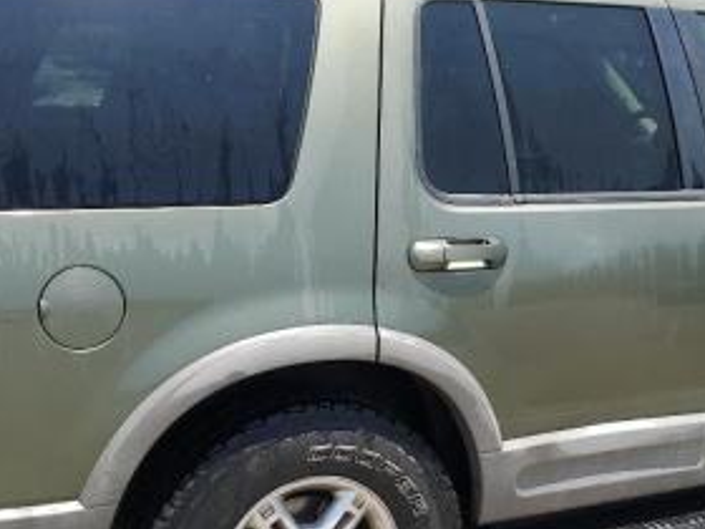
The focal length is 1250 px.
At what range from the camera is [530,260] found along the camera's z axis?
3097 mm

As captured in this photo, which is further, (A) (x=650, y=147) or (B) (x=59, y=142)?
(A) (x=650, y=147)

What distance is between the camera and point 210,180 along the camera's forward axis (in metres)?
2.86

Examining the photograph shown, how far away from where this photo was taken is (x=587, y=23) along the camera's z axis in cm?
340

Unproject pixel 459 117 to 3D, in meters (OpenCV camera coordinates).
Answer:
(0.27, -0.37, 3.14)

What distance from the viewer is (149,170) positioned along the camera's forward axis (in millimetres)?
2814

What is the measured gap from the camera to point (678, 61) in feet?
11.4

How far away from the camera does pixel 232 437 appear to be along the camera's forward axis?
2889mm

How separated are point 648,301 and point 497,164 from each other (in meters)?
0.55

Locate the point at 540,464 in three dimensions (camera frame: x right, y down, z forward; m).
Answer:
(0.48, 0.52, 3.19)

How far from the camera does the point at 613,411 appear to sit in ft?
10.7

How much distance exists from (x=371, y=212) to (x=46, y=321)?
0.77 m

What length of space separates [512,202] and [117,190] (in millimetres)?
976

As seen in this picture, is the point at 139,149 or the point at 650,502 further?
the point at 650,502

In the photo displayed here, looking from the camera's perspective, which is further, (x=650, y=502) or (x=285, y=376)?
(x=650, y=502)

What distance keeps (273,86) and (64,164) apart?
1.71 ft

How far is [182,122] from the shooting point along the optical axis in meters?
2.87

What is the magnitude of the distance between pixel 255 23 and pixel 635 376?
4.38 ft

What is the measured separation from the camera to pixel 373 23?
3.07 metres

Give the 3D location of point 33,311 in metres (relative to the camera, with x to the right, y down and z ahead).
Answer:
(-0.65, 0.10, 2.67)

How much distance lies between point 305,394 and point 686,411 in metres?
1.09
